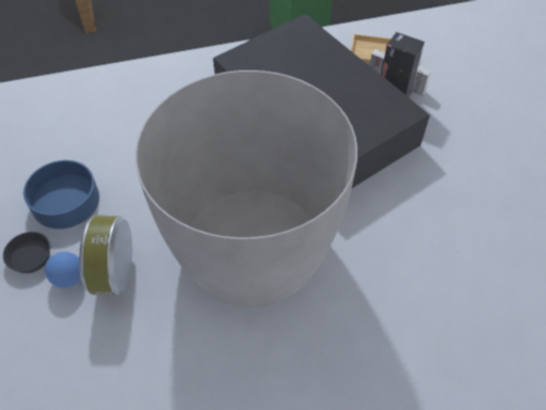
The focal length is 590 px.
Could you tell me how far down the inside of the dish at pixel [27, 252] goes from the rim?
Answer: 1 cm.
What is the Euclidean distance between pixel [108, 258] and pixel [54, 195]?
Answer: 18 cm.
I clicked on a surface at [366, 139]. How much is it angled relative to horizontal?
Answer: 0 deg.
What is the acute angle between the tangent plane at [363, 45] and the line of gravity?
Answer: 88 deg.
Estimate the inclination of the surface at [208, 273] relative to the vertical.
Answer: 7 deg.
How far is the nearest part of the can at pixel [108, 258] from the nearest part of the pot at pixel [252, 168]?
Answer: 4 cm.
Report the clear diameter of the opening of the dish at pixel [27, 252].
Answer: 5 cm.
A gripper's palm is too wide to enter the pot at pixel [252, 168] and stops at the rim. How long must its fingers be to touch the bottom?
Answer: 17 cm.
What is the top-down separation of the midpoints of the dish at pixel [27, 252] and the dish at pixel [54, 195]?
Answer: 8 cm.
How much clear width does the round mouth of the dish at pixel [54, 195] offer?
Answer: 8 cm.
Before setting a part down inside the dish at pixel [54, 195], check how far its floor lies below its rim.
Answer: 3 cm.
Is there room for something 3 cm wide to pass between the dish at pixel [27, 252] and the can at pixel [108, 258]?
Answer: Yes.
